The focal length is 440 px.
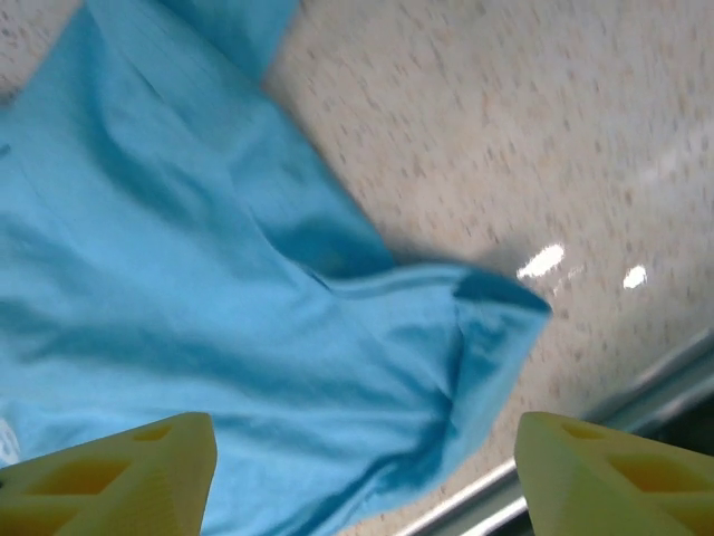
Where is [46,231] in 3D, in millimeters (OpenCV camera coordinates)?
(-161, -21, 223)

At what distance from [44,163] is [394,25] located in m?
0.181

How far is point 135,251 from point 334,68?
134 millimetres

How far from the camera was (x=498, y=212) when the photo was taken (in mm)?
207

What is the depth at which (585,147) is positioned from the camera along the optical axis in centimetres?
19.7

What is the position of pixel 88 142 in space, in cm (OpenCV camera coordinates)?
(-13.0, -6.3, 20.9)

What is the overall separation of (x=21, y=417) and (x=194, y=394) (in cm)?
10.7

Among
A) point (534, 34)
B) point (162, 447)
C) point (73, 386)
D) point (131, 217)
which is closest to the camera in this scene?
point (162, 447)

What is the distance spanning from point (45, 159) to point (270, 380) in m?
0.158

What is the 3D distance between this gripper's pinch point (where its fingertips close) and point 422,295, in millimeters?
131

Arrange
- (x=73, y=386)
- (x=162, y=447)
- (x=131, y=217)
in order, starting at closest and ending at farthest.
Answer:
1. (x=162, y=447)
2. (x=131, y=217)
3. (x=73, y=386)

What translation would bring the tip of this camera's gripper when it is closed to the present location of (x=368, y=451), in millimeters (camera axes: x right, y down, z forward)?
(4, 65, 149)

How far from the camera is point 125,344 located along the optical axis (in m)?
0.236

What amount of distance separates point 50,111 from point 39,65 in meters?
0.020

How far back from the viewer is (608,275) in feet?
0.691

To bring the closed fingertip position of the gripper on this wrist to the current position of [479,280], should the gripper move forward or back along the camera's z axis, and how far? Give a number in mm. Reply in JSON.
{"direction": "forward", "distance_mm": 115}

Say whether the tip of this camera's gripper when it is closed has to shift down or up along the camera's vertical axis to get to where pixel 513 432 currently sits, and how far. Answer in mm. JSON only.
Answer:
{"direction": "down", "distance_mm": 52}

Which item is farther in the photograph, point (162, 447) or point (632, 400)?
point (632, 400)

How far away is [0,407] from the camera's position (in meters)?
0.251

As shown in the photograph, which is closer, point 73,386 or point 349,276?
point 349,276

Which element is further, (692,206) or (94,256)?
(94,256)

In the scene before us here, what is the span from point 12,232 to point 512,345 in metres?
0.254

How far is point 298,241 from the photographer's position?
0.213 metres

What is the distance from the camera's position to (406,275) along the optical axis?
21.2 centimetres

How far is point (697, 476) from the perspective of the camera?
0.064 metres

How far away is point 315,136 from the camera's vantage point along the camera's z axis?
0.670ft

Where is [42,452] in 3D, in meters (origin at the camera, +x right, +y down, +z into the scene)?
(-0.187, 0.107, 0.256)
